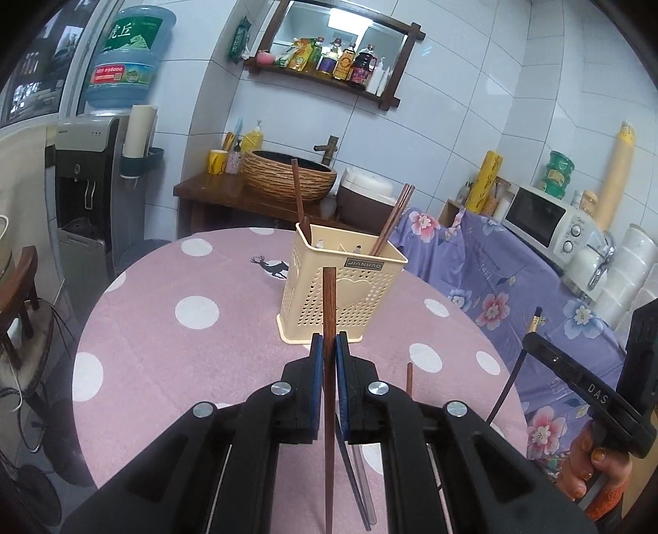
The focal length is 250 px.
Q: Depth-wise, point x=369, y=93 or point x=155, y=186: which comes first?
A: That's point x=155, y=186.
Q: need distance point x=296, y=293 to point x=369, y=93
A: Roughly 1082 mm.
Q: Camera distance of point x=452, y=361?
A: It's 409 mm away.
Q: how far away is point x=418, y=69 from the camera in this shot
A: About 906 mm.
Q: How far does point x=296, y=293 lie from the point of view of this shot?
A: Somewhere near 300 mm.
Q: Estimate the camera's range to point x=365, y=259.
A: Roughly 292 mm from the viewpoint.
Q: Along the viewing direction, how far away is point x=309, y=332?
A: I'd say 346 mm.
